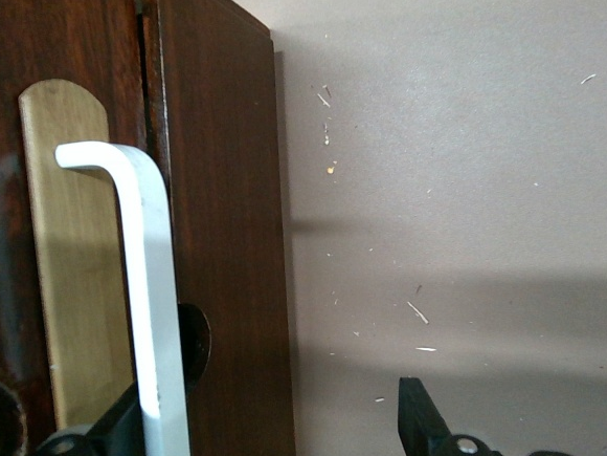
Let me know whether the pale plate at (70, 294) is farther from the camera than 60 mm.
yes
Let me know whether the spot at (565, 413) is farther from the camera than 500 mm.
no
Let me know whether the spot at (432, 226) is farther from the camera than 550 mm.
no
Let me know whether the spot at (84, 365) is farther from the camera than 60 mm.
yes
Let me know whether the spot at (39, 410) is farther from the camera than 60 mm.
yes
